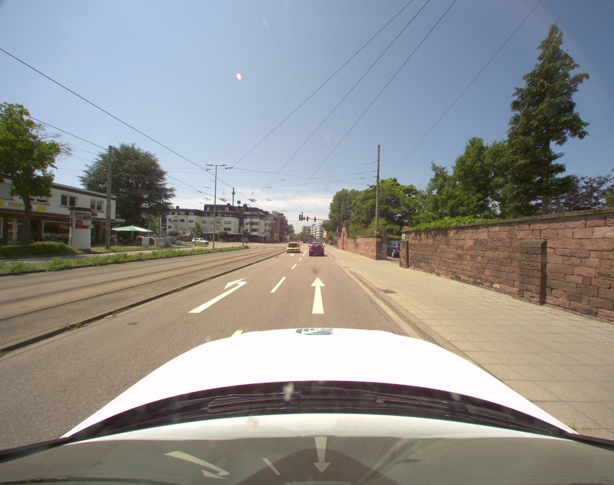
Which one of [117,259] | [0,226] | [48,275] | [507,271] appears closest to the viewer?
[507,271]

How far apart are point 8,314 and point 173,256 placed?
1435 centimetres

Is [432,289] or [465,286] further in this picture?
[465,286]

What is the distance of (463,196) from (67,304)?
37592mm

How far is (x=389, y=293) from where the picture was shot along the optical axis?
618cm

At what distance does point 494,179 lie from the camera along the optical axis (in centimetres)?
2886

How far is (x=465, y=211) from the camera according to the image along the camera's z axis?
3221 centimetres

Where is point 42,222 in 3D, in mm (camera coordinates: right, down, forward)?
(-29973, -2109, 25600)

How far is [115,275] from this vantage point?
9.38 m

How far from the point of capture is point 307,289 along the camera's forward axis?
737 cm

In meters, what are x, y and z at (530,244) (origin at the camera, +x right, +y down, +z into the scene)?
(5.05, 0.09, 5.30)

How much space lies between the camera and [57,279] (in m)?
8.24

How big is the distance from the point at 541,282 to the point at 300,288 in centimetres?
594

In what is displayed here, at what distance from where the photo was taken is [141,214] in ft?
159

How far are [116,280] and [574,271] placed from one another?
12.8 meters

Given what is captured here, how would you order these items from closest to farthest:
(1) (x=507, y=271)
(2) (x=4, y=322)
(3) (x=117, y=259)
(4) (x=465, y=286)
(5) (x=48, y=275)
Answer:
(2) (x=4, y=322), (1) (x=507, y=271), (4) (x=465, y=286), (5) (x=48, y=275), (3) (x=117, y=259)

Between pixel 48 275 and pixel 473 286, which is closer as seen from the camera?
pixel 473 286

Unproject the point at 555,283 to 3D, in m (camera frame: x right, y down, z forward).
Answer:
(5.12, 0.88, 4.82)

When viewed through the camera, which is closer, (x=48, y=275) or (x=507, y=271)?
(x=507, y=271)

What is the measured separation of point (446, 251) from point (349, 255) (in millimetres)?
13837

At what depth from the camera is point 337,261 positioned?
17.3 meters

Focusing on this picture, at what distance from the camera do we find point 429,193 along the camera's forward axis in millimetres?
38587

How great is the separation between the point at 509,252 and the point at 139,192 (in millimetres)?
50031
